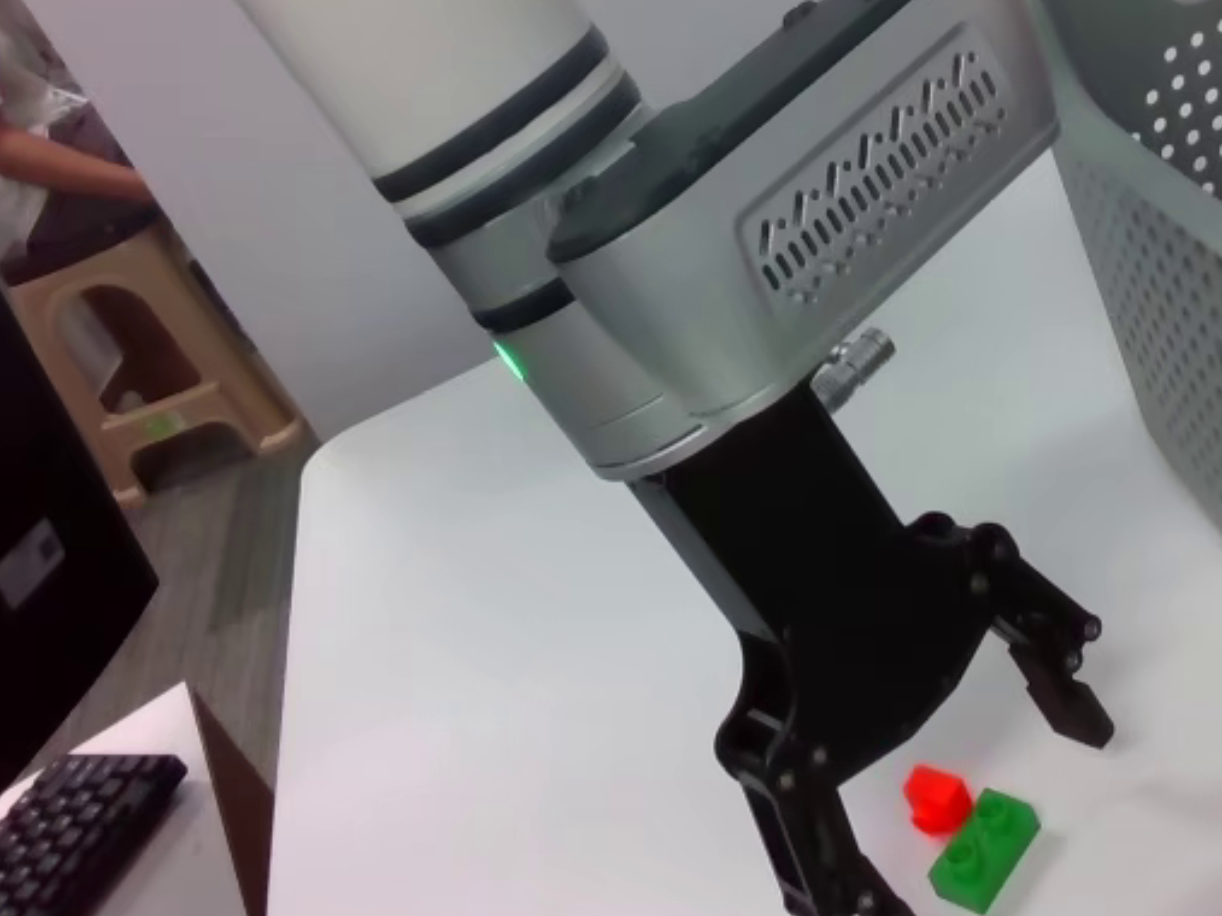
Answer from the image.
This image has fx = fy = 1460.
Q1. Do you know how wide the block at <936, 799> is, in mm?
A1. Roughly 19 mm.

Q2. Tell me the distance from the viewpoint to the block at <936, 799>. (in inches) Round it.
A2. Roughly 16 in.

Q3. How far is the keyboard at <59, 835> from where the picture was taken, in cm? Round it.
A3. Roughly 88 cm.

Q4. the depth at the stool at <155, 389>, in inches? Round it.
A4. Roughly 104 in.

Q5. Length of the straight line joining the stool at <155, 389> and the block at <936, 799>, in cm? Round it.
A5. Roughly 249 cm.

